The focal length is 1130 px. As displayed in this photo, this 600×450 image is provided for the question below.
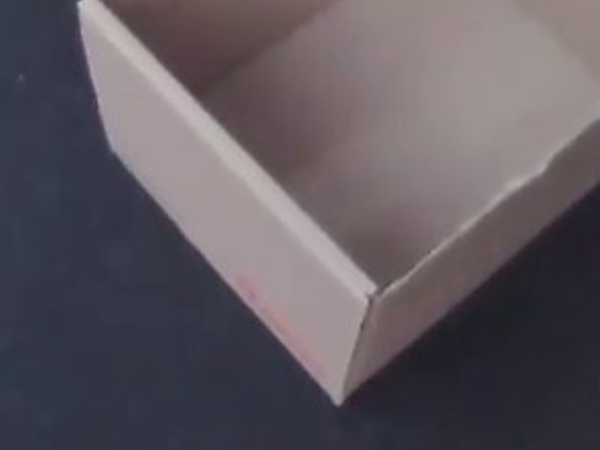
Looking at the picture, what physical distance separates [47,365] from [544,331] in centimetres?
17.0

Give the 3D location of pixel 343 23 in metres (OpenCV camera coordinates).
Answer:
(0.017, -0.078, 0.430)

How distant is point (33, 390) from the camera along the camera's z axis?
359 mm

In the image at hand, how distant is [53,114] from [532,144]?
17.9 centimetres

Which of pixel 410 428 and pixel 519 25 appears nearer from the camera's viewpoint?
pixel 410 428

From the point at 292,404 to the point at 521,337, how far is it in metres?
0.08

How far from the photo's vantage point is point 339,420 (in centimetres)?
36.1

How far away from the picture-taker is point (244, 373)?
1.204ft

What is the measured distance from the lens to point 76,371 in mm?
363

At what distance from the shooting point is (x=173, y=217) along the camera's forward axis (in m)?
0.39

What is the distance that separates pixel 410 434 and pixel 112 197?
13.3cm

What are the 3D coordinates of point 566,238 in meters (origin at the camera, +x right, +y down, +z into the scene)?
(0.097, 0.005, 0.396)

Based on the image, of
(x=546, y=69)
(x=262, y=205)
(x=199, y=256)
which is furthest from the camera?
(x=546, y=69)

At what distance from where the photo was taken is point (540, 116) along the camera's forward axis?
416 millimetres

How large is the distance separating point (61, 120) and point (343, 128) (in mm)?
104

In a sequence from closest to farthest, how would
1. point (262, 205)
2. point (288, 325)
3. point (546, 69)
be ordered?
1. point (262, 205)
2. point (288, 325)
3. point (546, 69)

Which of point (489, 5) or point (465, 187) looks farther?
point (489, 5)

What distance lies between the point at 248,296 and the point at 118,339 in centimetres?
4.6

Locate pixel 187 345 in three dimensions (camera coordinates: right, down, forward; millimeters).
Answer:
(-37, 40, 370)

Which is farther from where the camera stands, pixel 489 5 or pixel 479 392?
pixel 489 5

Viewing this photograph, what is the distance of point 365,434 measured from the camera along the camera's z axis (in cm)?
36.0

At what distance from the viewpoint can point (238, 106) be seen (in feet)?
1.35

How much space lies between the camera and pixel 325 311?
0.32 meters
